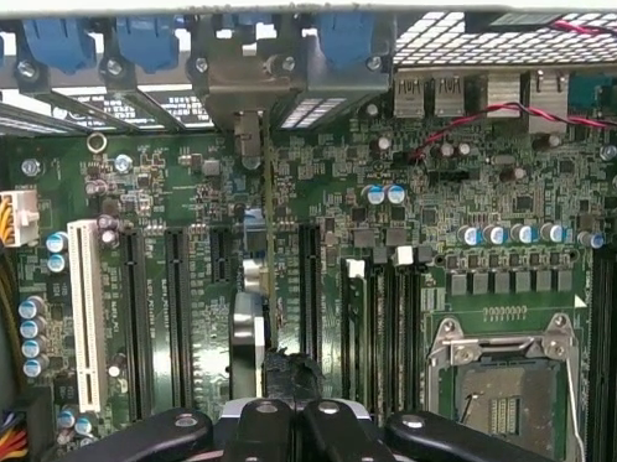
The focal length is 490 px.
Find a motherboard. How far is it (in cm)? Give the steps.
Location: (426, 269)
Edge pixels: (19, 264), (593, 283)
Size in pixels = sqrt((593 - 19)^2 + (283 - 264)^2) = 574 px
Physical size: about 27.6 cm
Distance = focal length * physical size / size in pixels = 490 * 27.6 / 574 = 23.6 cm
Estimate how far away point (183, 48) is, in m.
0.113
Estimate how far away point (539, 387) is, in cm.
23.9
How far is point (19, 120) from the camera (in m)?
0.164
